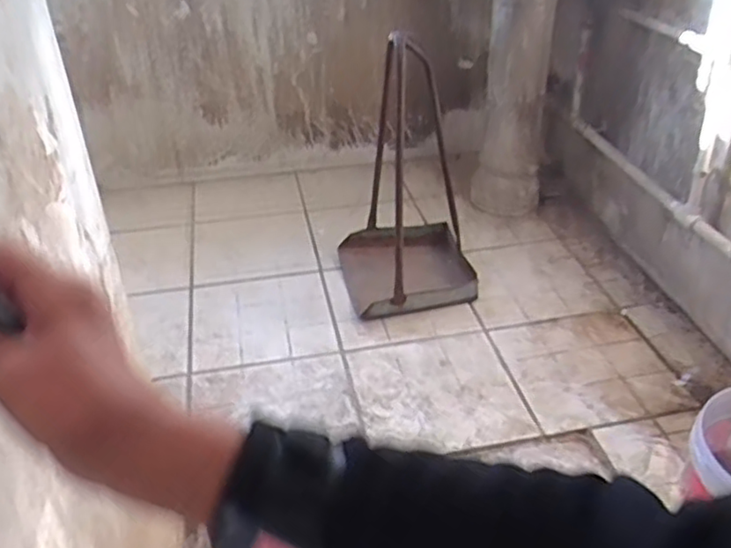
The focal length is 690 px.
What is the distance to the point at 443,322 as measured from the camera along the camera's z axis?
4.932ft

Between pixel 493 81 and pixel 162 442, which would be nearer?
pixel 162 442

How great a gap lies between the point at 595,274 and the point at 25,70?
1369 millimetres

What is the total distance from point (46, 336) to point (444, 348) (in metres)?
1.162

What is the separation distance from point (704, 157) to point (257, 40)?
46.79 inches

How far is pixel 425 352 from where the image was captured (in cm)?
142.8

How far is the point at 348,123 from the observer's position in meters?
2.074

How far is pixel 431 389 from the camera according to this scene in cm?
134.8

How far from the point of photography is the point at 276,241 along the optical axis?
1809 millimetres

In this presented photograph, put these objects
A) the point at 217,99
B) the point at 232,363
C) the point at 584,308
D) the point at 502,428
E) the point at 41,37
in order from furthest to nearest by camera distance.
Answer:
the point at 217,99 > the point at 584,308 > the point at 232,363 > the point at 502,428 > the point at 41,37

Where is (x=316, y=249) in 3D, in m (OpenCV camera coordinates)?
(-0.125, -0.062, 1.756)

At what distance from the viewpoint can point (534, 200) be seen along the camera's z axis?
6.015ft

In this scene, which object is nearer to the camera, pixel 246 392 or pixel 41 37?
pixel 41 37

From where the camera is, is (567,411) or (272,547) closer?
(272,547)

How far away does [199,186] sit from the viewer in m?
2.064

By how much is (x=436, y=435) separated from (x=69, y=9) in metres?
1.436

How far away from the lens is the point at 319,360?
1.397m

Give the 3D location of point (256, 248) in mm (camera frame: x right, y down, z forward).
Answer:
(-284, -68, 1796)

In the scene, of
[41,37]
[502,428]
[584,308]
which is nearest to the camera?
[41,37]

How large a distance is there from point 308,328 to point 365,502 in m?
1.132

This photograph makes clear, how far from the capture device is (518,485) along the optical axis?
367 millimetres

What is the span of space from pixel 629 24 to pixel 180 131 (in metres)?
1.231

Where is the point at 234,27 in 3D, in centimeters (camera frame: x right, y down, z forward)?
(-35.5, -66.7, 186.1)
